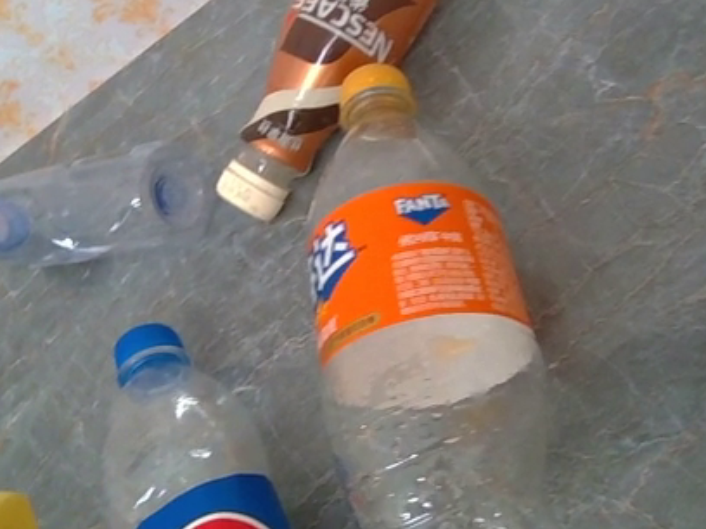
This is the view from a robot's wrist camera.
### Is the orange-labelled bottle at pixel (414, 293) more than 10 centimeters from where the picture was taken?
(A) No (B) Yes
B

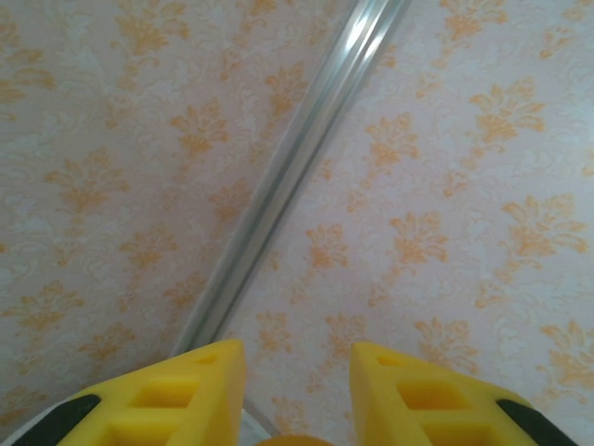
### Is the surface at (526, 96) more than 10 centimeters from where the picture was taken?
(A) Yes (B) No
A

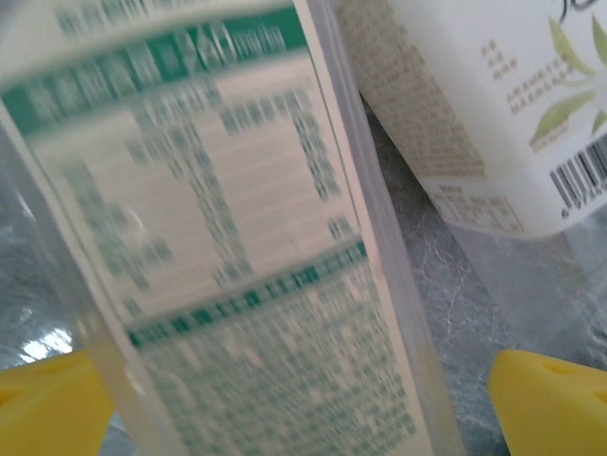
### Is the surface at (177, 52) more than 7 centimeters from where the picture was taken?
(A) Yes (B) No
B

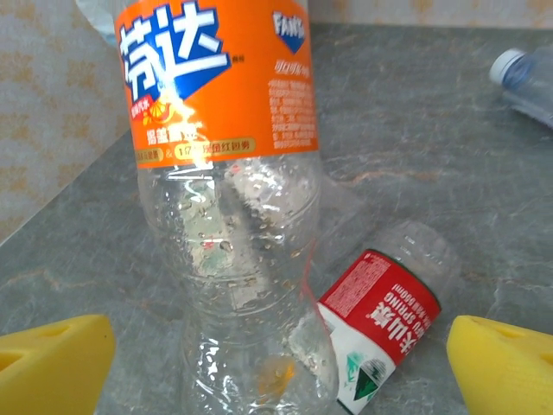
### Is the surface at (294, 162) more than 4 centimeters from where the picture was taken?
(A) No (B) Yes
B

